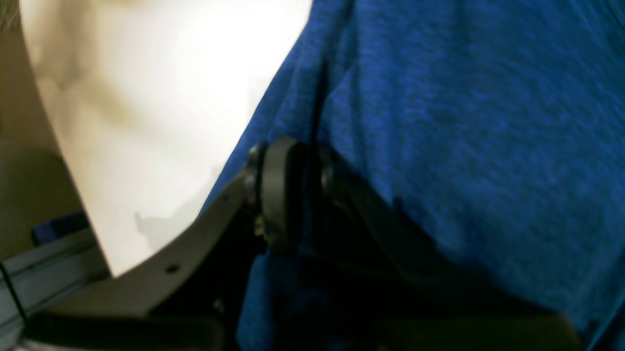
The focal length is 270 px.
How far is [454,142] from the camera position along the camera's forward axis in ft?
0.303

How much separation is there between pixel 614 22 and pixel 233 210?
134 mm

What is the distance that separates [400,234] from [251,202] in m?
0.046

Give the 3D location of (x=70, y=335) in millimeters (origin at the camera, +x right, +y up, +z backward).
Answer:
(-35, -23, -38)

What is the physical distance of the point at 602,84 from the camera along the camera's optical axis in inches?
3.42

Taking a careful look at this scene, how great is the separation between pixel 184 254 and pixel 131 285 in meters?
0.012

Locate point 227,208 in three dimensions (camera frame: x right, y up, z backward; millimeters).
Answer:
(-25, -10, -79)

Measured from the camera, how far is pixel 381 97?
0.332ft

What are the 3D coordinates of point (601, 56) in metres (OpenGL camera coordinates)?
(0.095, 0.039, -0.086)

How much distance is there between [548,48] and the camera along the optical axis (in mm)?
89

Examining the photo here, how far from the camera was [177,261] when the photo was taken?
0.196 feet

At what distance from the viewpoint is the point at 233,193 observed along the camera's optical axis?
0.086 m

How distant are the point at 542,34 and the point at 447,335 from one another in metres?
0.104

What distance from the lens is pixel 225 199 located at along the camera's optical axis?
0.276 ft

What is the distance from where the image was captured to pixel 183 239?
67 mm

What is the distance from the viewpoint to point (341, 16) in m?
0.111

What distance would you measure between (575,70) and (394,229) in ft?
0.277
